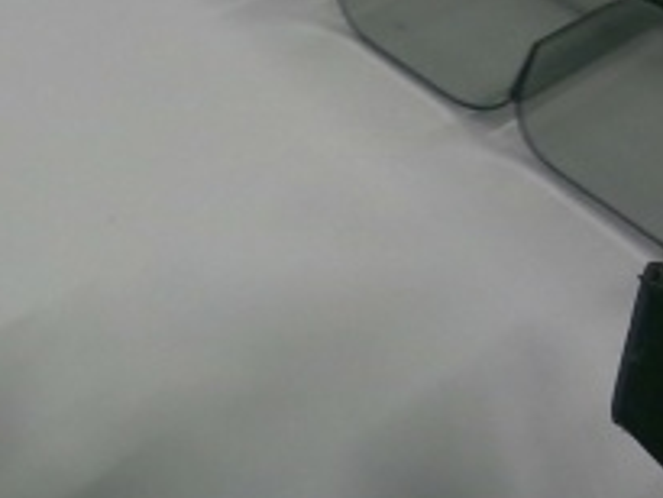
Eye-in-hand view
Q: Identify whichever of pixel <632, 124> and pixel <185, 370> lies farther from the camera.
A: pixel <632, 124>
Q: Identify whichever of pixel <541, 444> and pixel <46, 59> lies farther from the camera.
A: pixel <46, 59>
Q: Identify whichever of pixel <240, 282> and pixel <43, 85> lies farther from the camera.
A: pixel <43, 85>
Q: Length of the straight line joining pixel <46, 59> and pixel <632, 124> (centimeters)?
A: about 14.3 centimeters
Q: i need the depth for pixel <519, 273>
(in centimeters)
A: about 15.2 centimeters
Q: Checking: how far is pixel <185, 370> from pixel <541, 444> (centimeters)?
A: about 6.4 centimeters
